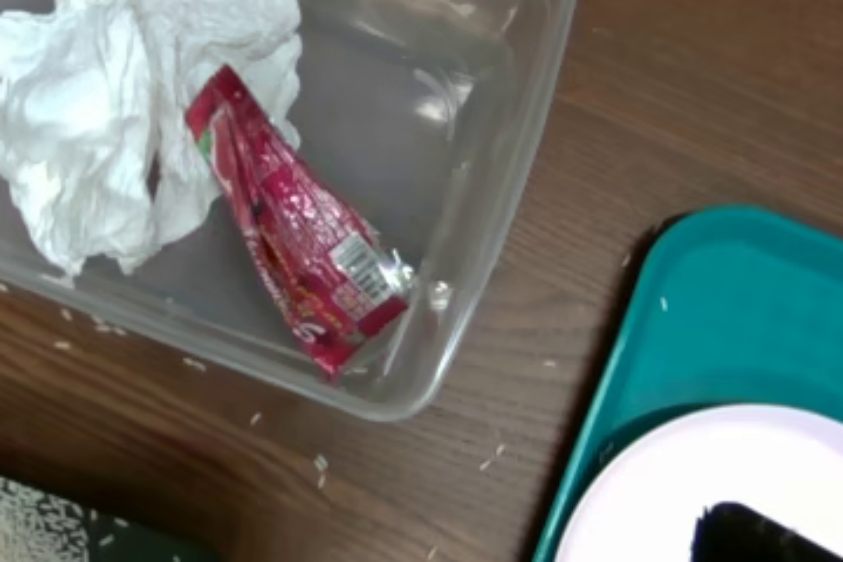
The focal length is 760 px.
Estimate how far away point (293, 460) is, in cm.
35.1
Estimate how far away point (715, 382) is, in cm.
35.6
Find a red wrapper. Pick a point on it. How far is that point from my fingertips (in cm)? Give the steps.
Where the fingertips would meet: pixel (326, 534), depth ≈ 9.5 cm
Red wrapper: pixel (338, 284), depth ≈ 34.4 cm
Ahead = object depth − fingertip depth = 34.4 − 9.5 = 24.9 cm
Right of the fingertips ≈ 0.3 cm
Down from the fingertips ≈ -2.5 cm
Distance = √(ahead² + right² + down²) = √(24.9² + 0.3² + (-2.5)²) = 25.0 cm
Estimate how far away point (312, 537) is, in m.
0.346
